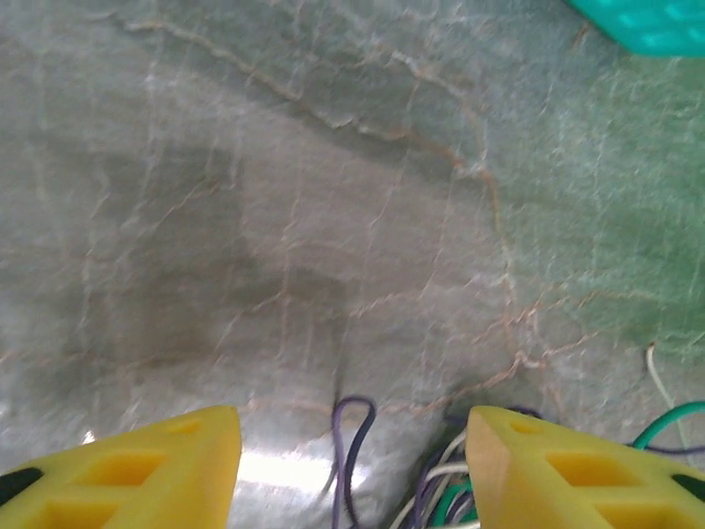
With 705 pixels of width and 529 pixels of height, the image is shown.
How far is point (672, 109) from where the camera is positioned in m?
0.152

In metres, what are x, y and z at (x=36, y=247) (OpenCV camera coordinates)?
(-0.067, -0.004, 0.092)

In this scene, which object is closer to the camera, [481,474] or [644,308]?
[481,474]

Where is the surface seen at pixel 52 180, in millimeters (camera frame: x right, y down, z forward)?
(-63, -18, 91)

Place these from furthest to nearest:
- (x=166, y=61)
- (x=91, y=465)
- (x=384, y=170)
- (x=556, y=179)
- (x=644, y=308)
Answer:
(x=644, y=308), (x=556, y=179), (x=384, y=170), (x=166, y=61), (x=91, y=465)

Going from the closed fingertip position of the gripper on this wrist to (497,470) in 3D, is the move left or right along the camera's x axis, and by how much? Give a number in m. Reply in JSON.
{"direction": "right", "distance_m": 0.025}

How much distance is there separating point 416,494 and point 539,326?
0.068 meters

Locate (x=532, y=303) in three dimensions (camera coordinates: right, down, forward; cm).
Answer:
(6.2, 1.3, 14.4)

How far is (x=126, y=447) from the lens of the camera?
72mm

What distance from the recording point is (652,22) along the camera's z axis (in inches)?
4.51

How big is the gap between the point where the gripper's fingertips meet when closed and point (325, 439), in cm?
3.5

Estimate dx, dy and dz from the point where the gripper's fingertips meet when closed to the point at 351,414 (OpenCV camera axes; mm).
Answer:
(0, 9, 33)

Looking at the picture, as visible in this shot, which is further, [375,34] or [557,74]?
[557,74]

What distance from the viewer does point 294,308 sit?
115mm

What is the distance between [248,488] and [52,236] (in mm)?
81

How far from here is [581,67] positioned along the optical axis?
0.444ft

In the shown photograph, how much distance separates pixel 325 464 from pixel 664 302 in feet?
0.471

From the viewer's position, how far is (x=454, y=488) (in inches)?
5.61

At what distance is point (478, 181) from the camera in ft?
0.422

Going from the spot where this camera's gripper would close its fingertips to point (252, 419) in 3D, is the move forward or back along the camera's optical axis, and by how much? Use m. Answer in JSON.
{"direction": "forward", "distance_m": 0.022}

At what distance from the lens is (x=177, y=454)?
0.230 ft

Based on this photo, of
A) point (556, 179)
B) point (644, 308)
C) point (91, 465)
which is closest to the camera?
point (91, 465)

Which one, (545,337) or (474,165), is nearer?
(474,165)

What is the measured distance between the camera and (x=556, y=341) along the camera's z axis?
150 mm

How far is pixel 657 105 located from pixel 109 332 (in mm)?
185

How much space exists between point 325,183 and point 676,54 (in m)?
0.110

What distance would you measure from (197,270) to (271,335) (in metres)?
0.025
